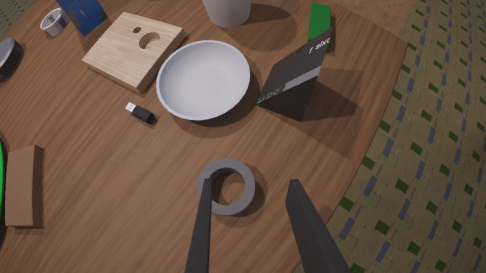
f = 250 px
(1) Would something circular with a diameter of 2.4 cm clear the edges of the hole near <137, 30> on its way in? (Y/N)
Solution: N
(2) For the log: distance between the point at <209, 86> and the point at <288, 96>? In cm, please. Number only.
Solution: 9.0
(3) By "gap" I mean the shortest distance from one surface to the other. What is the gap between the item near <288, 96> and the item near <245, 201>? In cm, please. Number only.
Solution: 6.3
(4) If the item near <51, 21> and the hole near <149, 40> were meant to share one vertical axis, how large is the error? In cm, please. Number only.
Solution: 23.5
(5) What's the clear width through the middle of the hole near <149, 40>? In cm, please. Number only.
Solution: 2.8
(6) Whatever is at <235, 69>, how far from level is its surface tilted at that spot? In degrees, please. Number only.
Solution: 40
